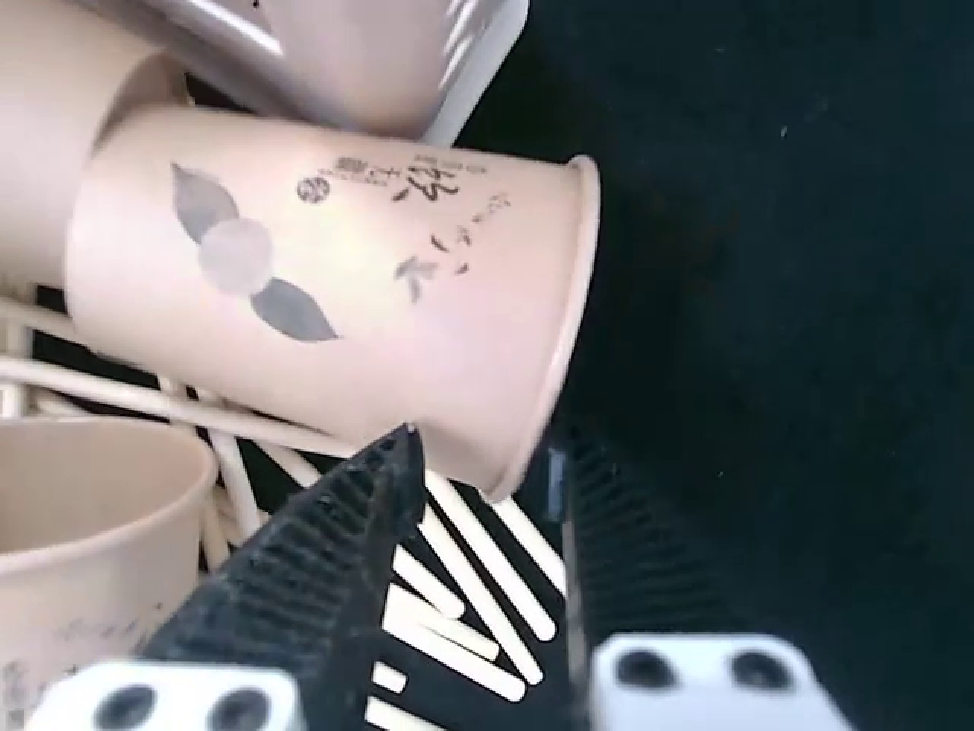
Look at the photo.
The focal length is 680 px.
Q: Does the leaf-print cup seen at (337, 291) fit in 50 millimeters of space side to side?
[1] No
[2] Yes
A: 1
Q: longest dimension the leaf-print cup seen at (337, 291)
[1] 62 millimeters
[2] 97 millimeters
A: 2
